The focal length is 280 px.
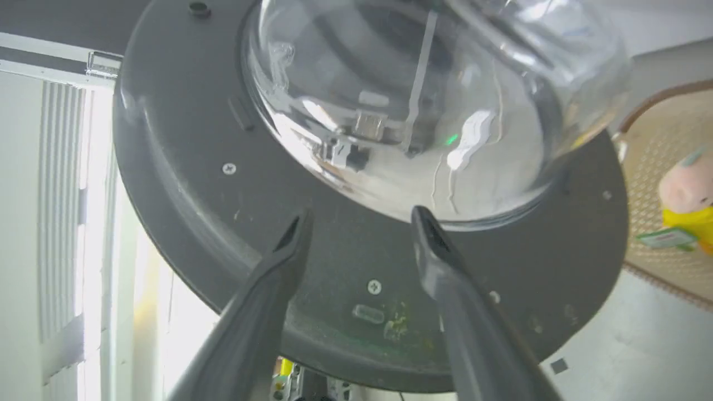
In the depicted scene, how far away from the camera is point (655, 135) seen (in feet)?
1.152

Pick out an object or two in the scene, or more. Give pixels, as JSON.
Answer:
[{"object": "glass bowl", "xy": [434, 112]}]
